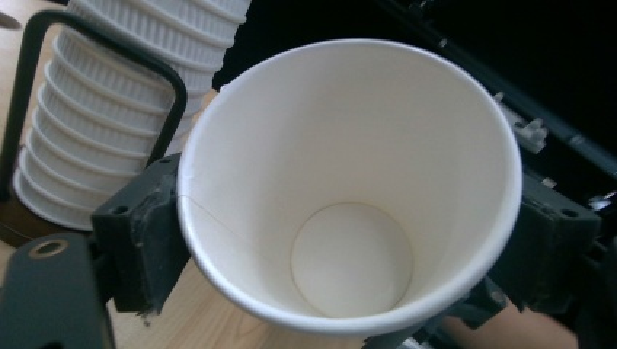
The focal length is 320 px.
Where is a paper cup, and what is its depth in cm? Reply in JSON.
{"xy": [349, 170], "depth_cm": 12.1}
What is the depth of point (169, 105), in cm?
16.5
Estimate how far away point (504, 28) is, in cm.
153.4
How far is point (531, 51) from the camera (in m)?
1.54
